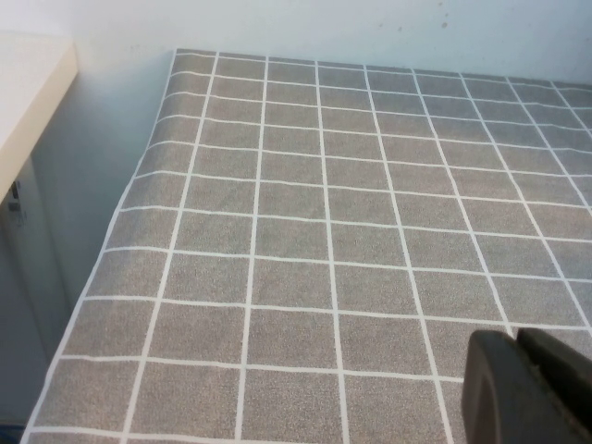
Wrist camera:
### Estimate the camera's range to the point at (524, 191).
~42.7 cm.

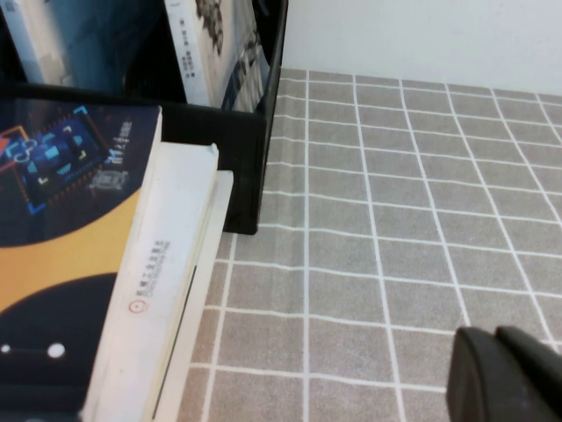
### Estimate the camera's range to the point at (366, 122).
~49.8 cm.

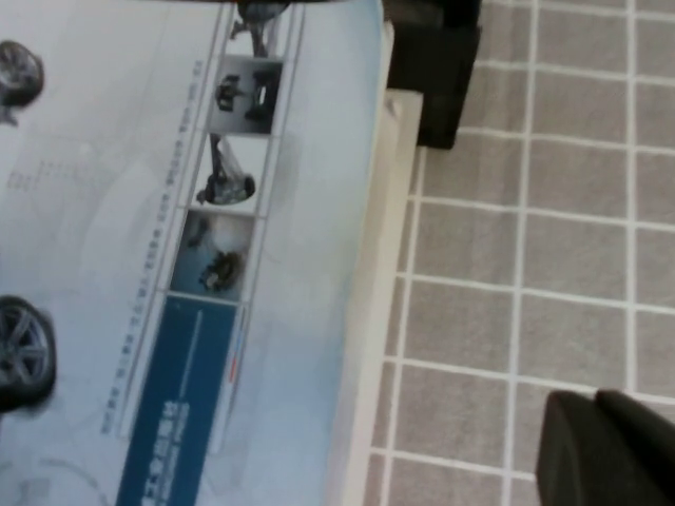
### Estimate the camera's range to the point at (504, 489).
~26.6 cm.

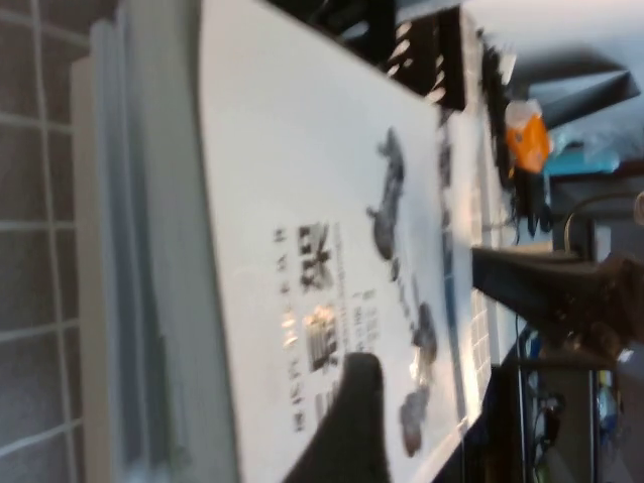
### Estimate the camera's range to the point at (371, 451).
~7.9 cm.

